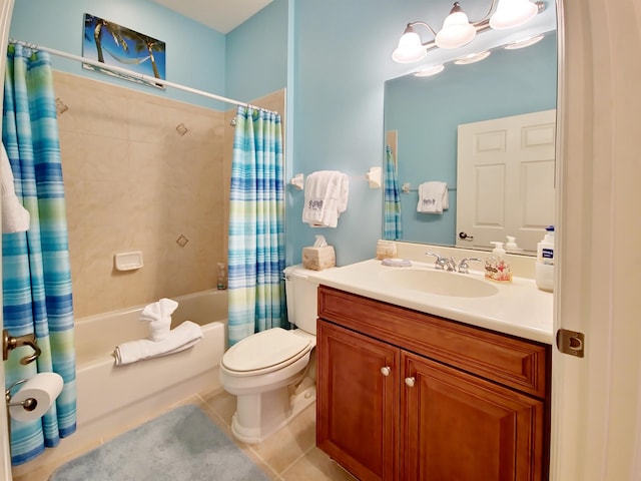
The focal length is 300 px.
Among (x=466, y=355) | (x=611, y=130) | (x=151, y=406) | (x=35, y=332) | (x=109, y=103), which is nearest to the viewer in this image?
(x=611, y=130)

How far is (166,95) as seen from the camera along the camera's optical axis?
2.30 metres

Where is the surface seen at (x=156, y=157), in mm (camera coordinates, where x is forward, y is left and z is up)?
(2270, 1251, 631)

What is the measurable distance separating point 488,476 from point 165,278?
2309 mm

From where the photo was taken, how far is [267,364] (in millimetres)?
1411

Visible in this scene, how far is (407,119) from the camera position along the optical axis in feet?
5.16

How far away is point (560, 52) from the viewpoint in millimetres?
511

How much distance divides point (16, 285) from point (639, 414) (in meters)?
1.89

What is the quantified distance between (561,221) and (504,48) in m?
1.12

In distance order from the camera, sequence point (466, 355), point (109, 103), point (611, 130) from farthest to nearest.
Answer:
point (109, 103)
point (466, 355)
point (611, 130)

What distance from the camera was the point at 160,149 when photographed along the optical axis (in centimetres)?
228

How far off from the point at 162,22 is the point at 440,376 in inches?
114

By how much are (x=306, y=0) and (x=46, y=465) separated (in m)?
2.97

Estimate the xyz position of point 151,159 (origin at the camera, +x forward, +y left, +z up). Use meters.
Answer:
(2.25, 1.28, 0.61)

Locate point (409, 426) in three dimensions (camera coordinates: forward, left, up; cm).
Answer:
(99, -29, -62)

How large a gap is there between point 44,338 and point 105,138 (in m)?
1.37

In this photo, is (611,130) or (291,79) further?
(291,79)

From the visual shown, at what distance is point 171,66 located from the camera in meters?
2.32

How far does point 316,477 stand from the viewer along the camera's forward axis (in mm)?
1295

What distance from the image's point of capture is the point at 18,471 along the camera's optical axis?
1.30 metres

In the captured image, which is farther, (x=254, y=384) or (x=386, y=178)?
(x=386, y=178)

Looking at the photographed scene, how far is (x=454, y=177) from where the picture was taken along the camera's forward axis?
1.44m

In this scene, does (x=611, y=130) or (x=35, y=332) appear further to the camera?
(x=35, y=332)
